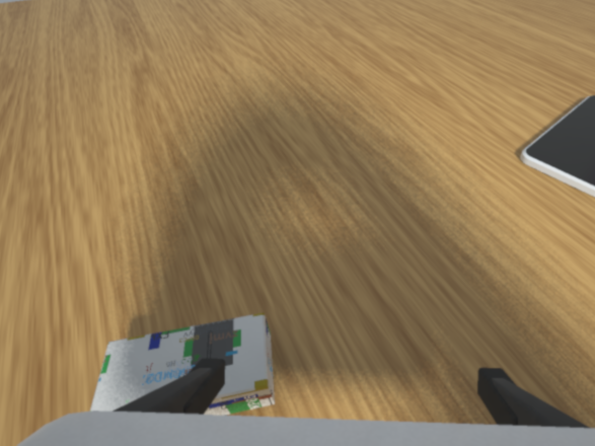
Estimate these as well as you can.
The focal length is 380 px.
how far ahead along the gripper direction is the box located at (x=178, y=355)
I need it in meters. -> approximately 0.026 meters
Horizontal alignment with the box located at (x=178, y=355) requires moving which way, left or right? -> left
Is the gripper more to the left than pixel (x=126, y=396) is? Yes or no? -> no
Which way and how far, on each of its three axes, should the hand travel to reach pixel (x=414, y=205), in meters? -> 0.043 meters to the right, 0.061 meters up and 0.128 meters forward
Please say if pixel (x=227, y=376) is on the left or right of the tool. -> left
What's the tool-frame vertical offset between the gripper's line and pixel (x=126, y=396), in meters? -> 0.015 meters down
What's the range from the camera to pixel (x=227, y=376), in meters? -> approximately 0.160 meters
